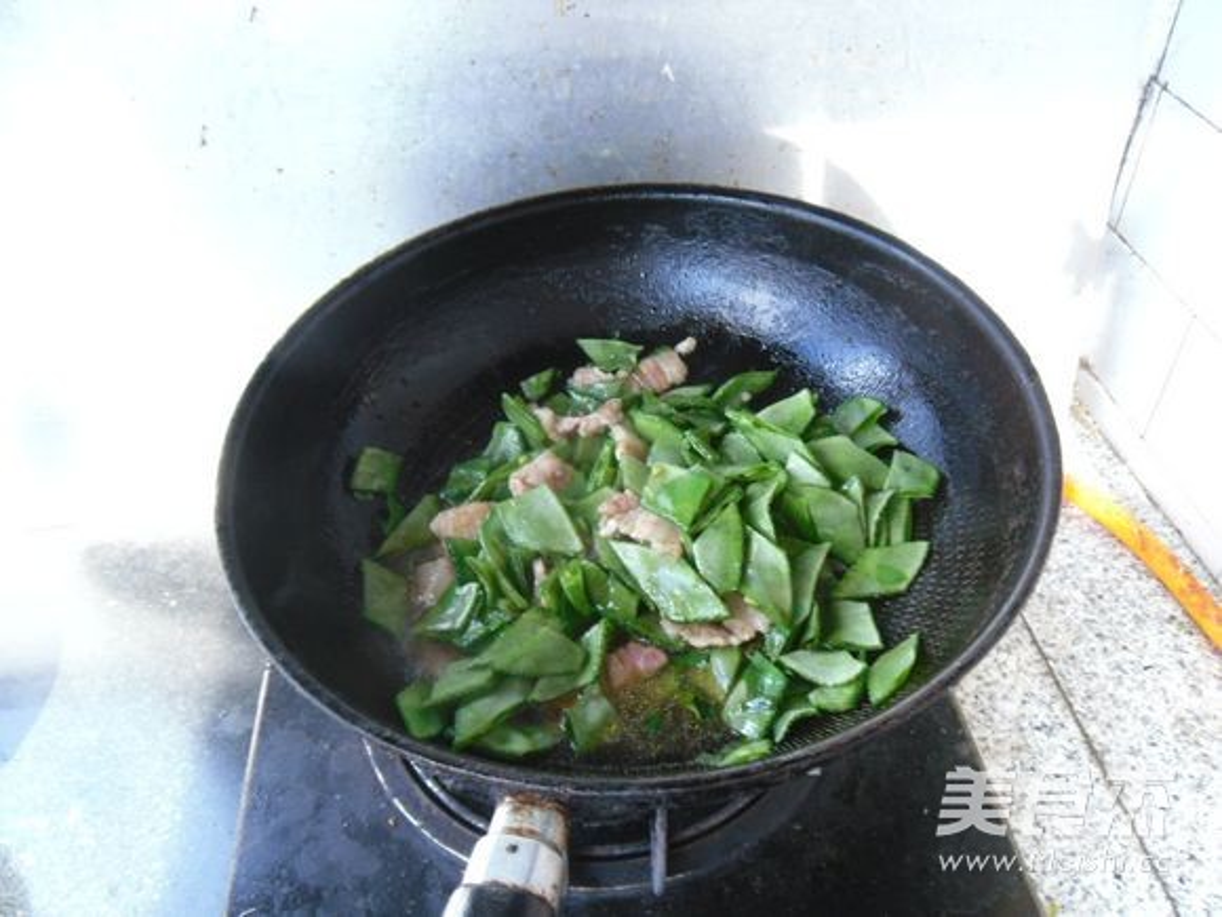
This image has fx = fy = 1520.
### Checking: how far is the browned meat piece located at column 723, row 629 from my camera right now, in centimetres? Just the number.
57.8

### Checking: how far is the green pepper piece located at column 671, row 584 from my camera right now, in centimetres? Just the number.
58.0

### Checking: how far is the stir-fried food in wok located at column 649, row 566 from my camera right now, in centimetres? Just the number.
58.4

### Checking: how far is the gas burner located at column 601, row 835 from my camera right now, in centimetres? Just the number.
57.0

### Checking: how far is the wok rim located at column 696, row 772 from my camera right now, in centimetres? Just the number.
48.2

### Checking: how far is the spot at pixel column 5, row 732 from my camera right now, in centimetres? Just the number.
68.5

